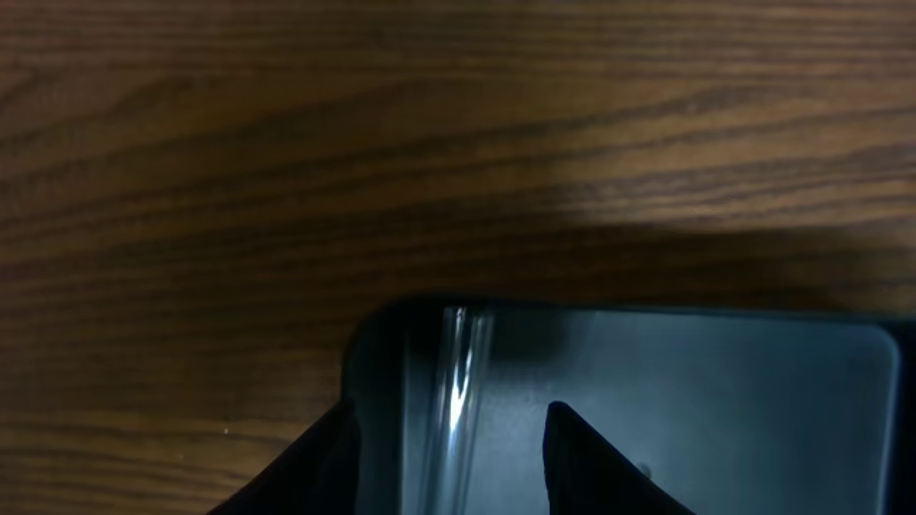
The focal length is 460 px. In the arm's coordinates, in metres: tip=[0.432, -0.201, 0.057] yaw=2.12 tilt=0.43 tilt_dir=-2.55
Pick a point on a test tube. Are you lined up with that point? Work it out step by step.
Test tube: at (458, 356)
Where the gripper would land: (456, 356)
Error right in the picture: about 0.000 m
Error up in the picture: about 0.000 m
Picture right, in the arm's axes = (cos(yaw), sin(yaw)) = (cos(2.12), sin(2.12)) = (-0.522, 0.853)
Picture up, in the arm's axes = (-sin(yaw), cos(yaw)) = (-0.853, -0.522)
Move = error right * picture right + error up * picture up = 0.000 * (-0.522, 0.853) + 0.000 * (-0.853, -0.522) = (0.000, 0.000) m
Target = tip + move = (0.432, -0.201) + (0.000, 0.000) = (0.432, -0.201) m
Distance to move = sqrt(0.000^2 + 0.000^2) = 0.000 m
Lined up (within 0.02 m)? 0.000 < 0.02, so yes
